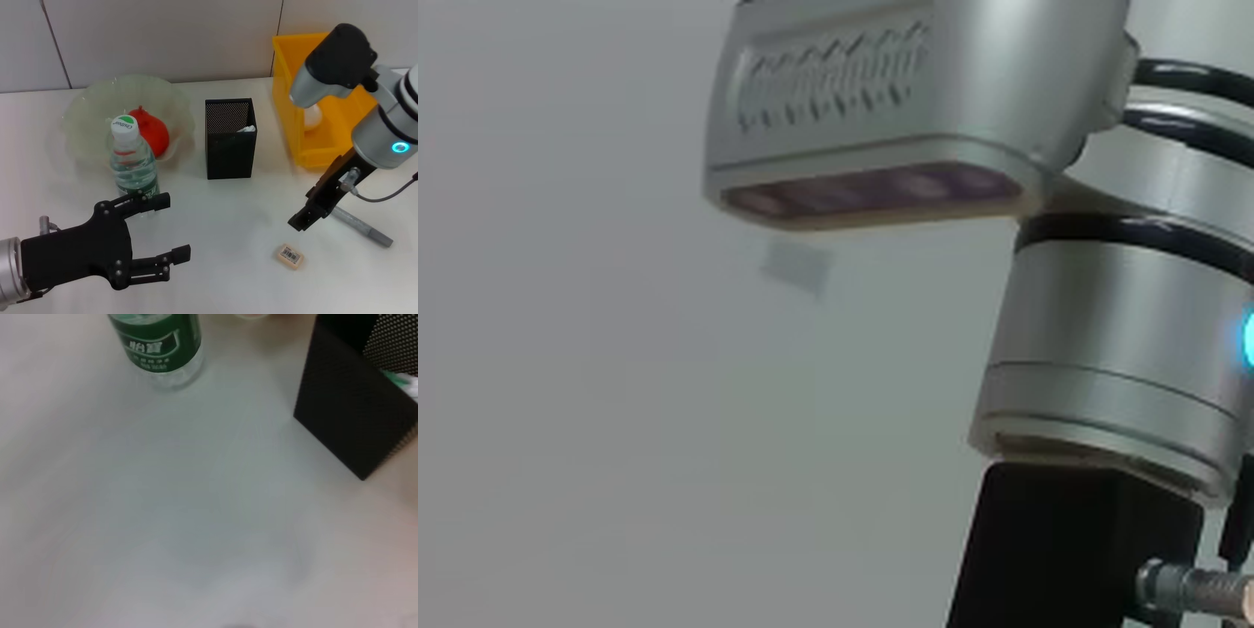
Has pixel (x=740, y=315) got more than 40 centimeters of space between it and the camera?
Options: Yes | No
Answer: Yes
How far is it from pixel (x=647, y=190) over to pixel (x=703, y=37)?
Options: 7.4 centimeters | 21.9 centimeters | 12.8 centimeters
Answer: 7.4 centimeters
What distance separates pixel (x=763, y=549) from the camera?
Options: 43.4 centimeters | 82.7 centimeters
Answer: 82.7 centimeters
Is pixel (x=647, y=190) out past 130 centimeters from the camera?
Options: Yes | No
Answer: No
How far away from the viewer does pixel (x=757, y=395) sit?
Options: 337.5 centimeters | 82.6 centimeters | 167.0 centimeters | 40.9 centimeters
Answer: 82.6 centimeters
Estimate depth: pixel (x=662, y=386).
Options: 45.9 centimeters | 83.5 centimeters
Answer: 83.5 centimeters
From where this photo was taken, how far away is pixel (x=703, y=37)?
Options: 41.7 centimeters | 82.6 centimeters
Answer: 82.6 centimeters
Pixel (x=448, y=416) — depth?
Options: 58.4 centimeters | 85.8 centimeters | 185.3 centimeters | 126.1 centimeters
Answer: 85.8 centimeters
